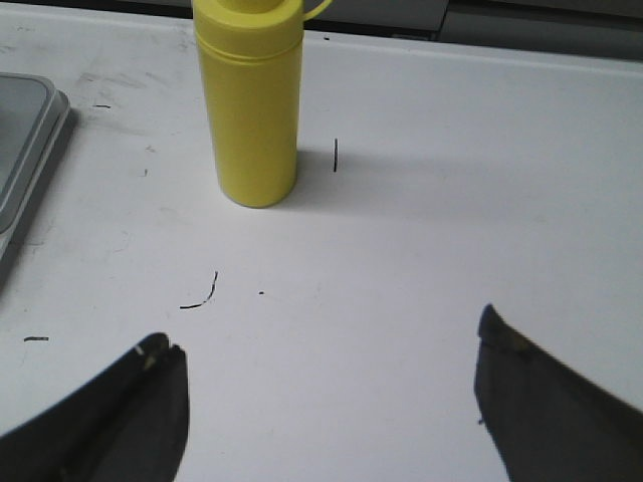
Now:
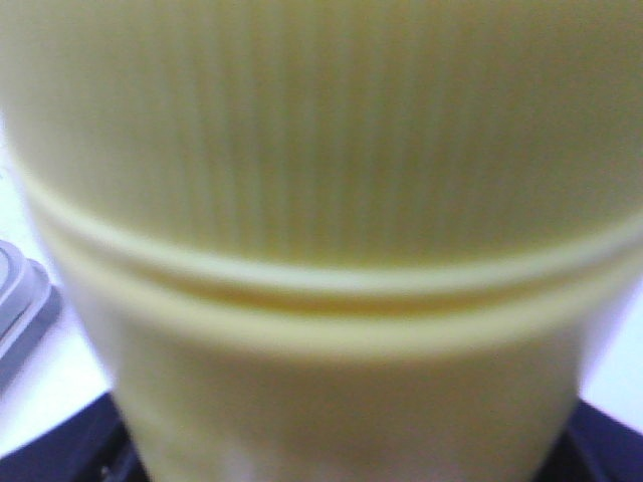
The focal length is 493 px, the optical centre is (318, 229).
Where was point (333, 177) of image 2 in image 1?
out of view
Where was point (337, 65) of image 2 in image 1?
out of view
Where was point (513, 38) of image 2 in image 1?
out of view
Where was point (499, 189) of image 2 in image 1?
out of view
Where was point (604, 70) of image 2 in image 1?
out of view
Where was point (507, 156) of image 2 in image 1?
out of view
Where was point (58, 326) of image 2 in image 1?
[80, 125]
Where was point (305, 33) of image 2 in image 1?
out of view
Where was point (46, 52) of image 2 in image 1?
out of view
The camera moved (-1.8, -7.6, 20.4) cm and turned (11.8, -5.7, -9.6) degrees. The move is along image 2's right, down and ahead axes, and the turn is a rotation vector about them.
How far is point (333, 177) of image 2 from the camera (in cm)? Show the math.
Same point in image 1: out of view, so can't triangulate
Depth by eye ≈ 12.1 cm
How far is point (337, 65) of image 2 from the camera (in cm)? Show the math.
Same point in image 1: out of view, so can't triangulate
Depth by eye ≈ 7.2 cm
